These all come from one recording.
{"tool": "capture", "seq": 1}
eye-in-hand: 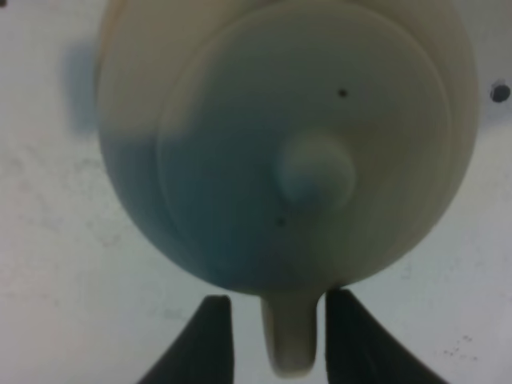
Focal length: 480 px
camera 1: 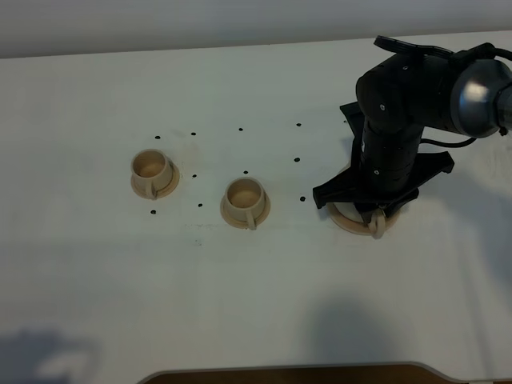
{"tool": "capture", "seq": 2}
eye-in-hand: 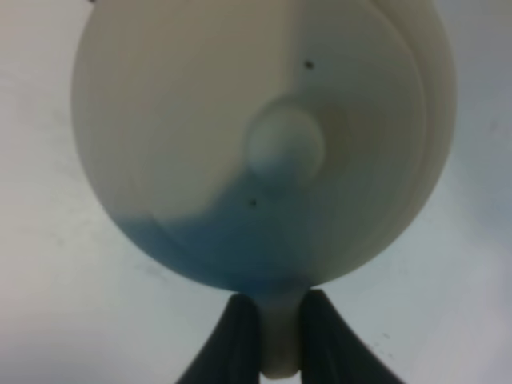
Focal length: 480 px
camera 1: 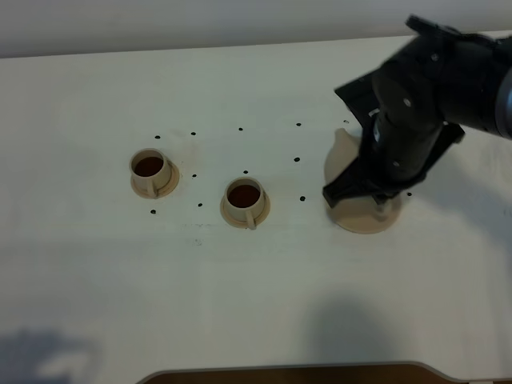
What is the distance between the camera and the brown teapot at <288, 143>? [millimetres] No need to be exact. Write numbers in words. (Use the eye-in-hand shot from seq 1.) ninety millimetres
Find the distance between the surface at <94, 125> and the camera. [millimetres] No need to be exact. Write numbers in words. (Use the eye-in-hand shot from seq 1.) one hundred seventy millimetres
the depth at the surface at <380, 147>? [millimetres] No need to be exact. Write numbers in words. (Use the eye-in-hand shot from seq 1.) ninety-two millimetres
